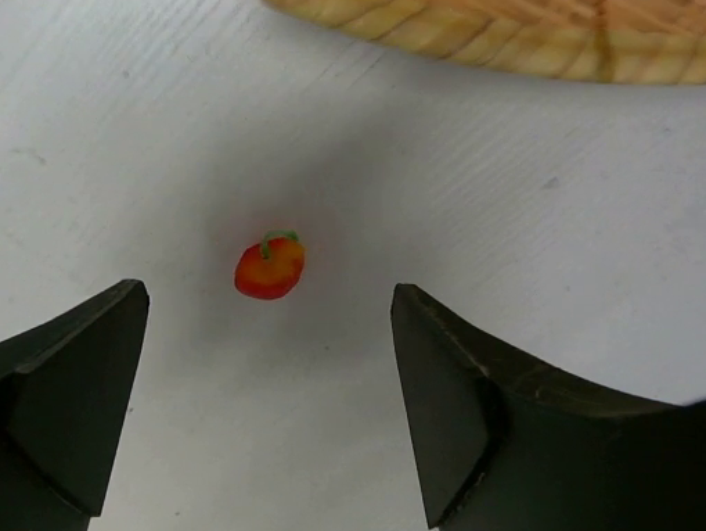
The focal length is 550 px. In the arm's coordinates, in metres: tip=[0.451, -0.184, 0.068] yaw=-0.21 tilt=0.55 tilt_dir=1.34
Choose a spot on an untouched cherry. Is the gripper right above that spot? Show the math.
Untouched cherry: at (272, 269)
Where the gripper would land: (269, 245)
Error right in the picture ≈ 0.001 m
Error up in the picture ≈ -0.006 m
Picture right, in the arm's axes = (cos(yaw), sin(yaw)) = (cos(-0.21), sin(-0.21)) = (0.978, -0.208)
Picture up, in the arm's axes = (-sin(yaw), cos(yaw)) = (0.208, 0.978)
Move = error right · picture right + error up · picture up = 0.001 · (0.978, -0.208) + (-0.006) · (0.208, 0.978) = (0.000, -0.006) m
Target = tip + move = (0.451, -0.184) + (0.000, -0.006) = (0.451, -0.190) m
Length of the move = √(0.000² + (-0.006)²) = 0.006 m
Lined up (within 0.02 m)? 0.006 < 0.02, so yes
